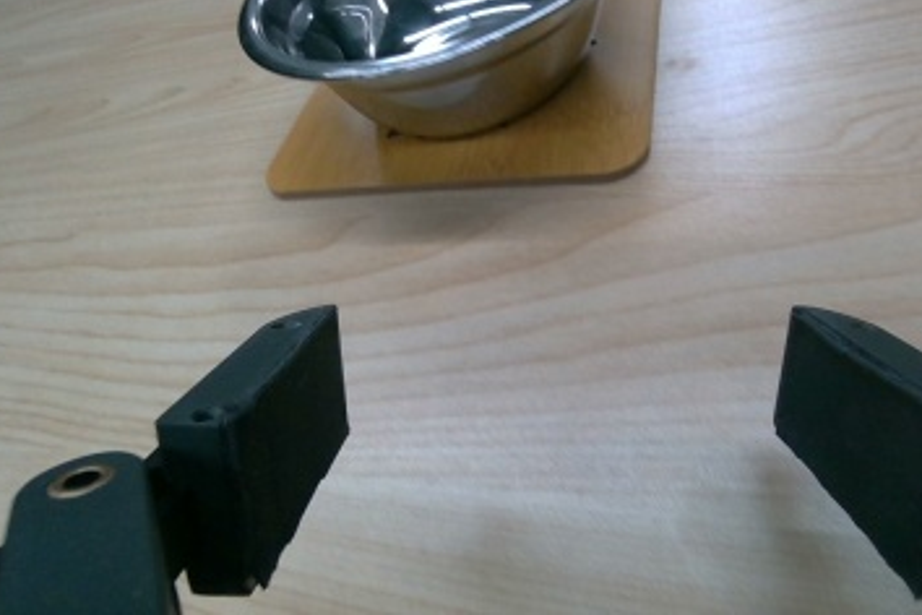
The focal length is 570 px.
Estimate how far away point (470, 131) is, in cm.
19.0
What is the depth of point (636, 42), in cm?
20.2
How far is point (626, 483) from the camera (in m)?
0.122
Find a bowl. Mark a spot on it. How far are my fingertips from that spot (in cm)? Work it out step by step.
Where the fingertips would meet: at (559, 335), depth ≈ 11.2 cm
Bowl: at (444, 61), depth ≈ 14.1 cm
Ahead = object depth - fingertip depth = 14.1 - 11.2 = 2.9 cm
Right of the fingertips ≈ -2.6 cm
Down from the fingertips ≈ -6.7 cm
Straight-line distance = sqrt(ahead^2 + right^2 + down^2) = sqrt(2.9^2 + (-2.6)^2 + (-6.7)^2) = 7.7 cm
